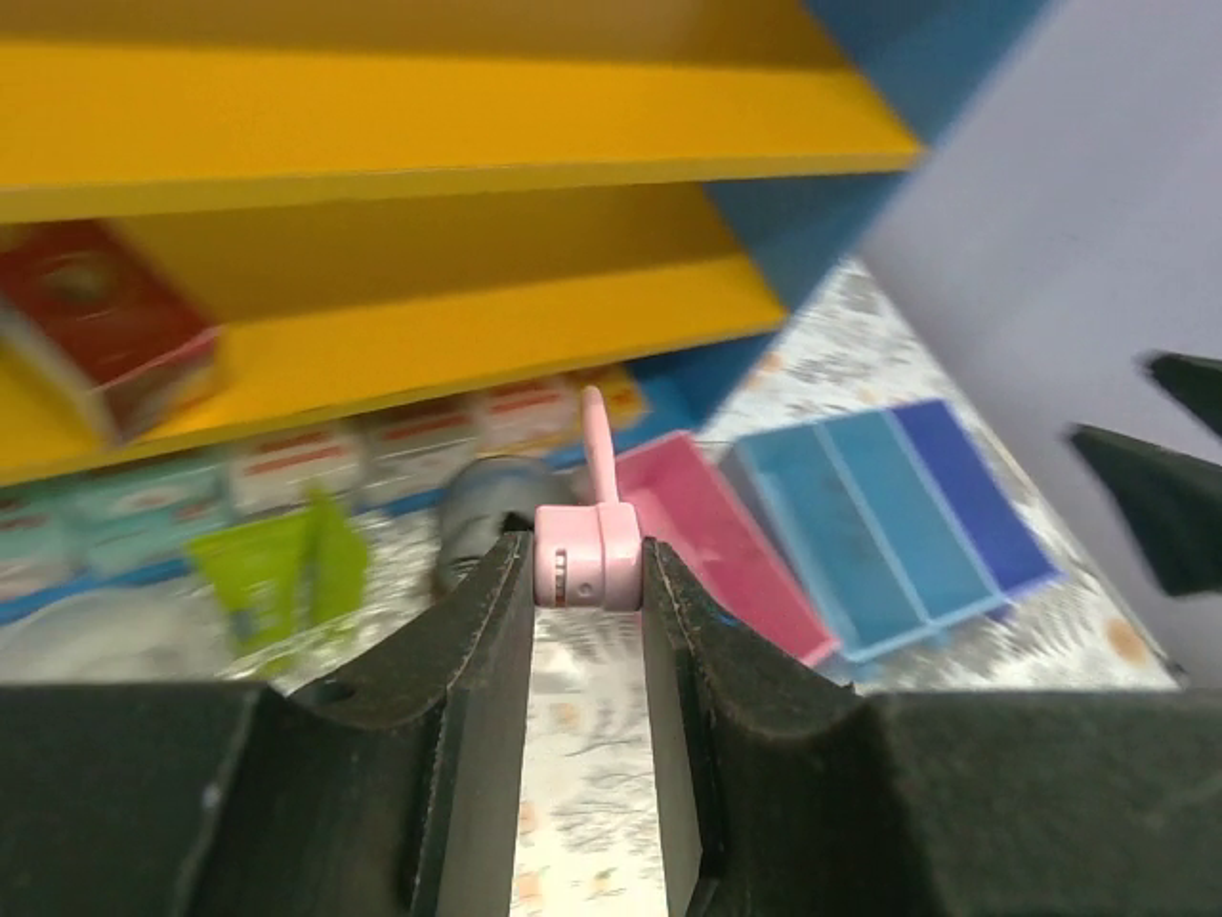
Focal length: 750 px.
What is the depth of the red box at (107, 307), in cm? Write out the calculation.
Actual span ≈ 5.6 cm
Edges: (43, 372), (148, 266)
Span in the image = √((148 - 43)² + (372 - 266)²) = 149 px
Distance from the camera = focal length · actual span / span in the image = 750 · 5.6 / 149 = 28.2 cm
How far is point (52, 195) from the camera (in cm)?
19.8
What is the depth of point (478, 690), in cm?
7.6
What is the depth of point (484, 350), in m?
0.39
